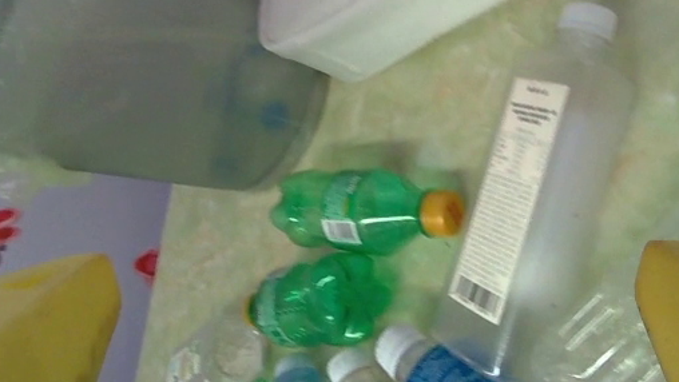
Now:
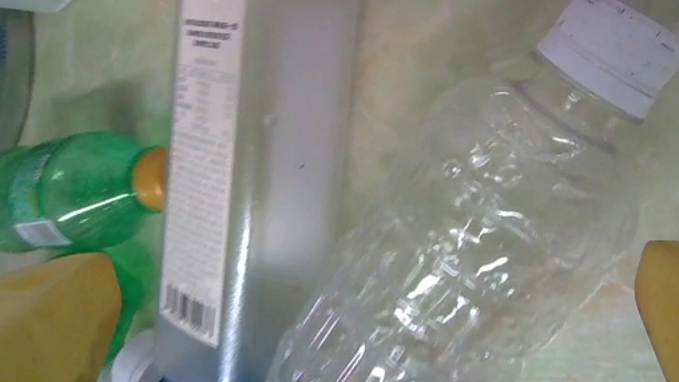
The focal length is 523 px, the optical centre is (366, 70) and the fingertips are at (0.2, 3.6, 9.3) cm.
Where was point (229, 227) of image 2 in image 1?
[523, 243]
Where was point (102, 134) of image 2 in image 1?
[390, 173]
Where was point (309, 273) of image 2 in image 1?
[558, 301]
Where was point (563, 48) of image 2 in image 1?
out of view
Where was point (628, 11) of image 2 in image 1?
out of view
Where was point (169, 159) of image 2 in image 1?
[479, 190]
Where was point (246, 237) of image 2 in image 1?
[534, 254]
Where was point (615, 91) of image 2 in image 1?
out of view
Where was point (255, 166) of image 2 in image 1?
[550, 206]
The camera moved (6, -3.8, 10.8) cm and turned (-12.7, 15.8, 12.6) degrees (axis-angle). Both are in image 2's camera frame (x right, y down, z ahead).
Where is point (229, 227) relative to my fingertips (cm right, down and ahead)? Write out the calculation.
In image 1: (523, 243)
Lens distortion: small
With the camera's turn undone = (523, 243) rotated by (12.7, -15.8, -12.6) degrees = (390, 97)
Disparity in x = 390 - 229 = 161 px
Pixels from centre = 390 - 366 = 24 px
Depth = (focal length × move right - pixels from centre × move ahead) / disparity = (523 × 6 - 24 × 10.8) / 161 = (3138 - 259.2) / 161 = 2878.8 / 161 = 17.9 cm
Right of the camera = (x - centre x) × depth / focal length = (229 - 366) × 17.9 / 523 = -4.7 cm
Down from the camera = (y - centre y) × depth / focal length = (227 - 70) × 17.9 / 523 = 5.4 cm
Offset = (right, down, depth) - fingertips = (-4.7, 5.4, 17.9) - (0.2, 3.6, 9.3) = (-4.9, 1.8, 8.6) cm
Would closing now pinch that exact spot? no
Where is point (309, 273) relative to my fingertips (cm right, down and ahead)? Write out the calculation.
In image 1: (558, 301)
Lens distortion: small
With the camera's turn undone = (558, 301) rotated by (12.7, -15.8, -12.6) degrees = (428, 137)
Disparity in y = 137 - 273 = -136 px
Pixels from centre = 137 - 70 = 67 px
Depth = (focal length × move down - pixels from centre × move ahead) / disparity = (523 × (-3.8) - 67 × 10.8) / (-136) = (-1987.4 - 723.6) / (-136) = -2711 / (-136) = 19.9 cm
Right of the camera = (x - centre x) × depth / focal length = (309 - 366) × 19.9 / 523 = -2.2 cm
Down from the camera = (y - centre y) × depth / focal length = (273 - 70) × 19.9 / 523 = 7.7 cm
Offset = (right, down, depth) - fingertips = (-2.2, 7.7, 19.9) - (0.2, 3.6, 9.3) = (-2.4, 4.1, 10.6) cm
Would closing now pinch that exact spot? no
